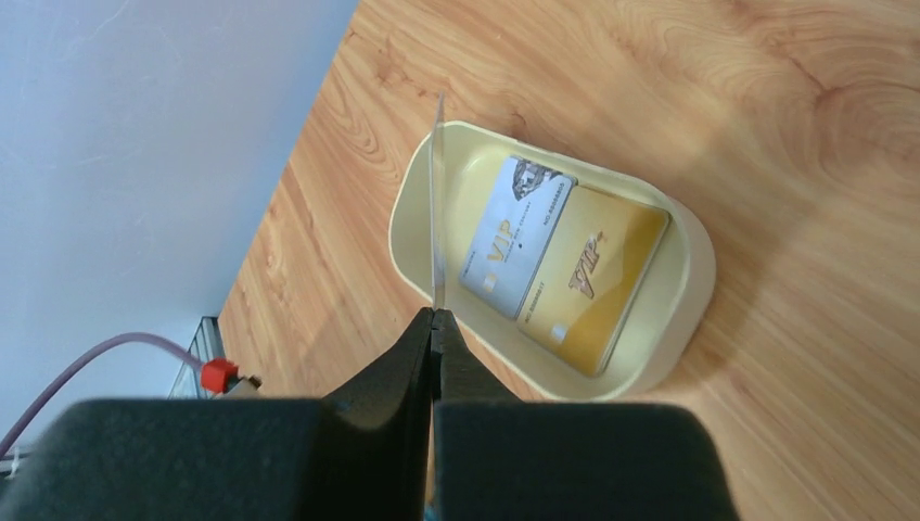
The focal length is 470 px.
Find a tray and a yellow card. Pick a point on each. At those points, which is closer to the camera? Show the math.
Tray: at (675, 309), depth ≈ 17.7 cm
Yellow card: at (608, 233), depth ≈ 23.5 cm
Comparison: 17.7 < 23.5
Closer to the camera: tray
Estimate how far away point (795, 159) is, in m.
0.185
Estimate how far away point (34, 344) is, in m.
0.591
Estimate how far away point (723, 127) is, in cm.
20.6
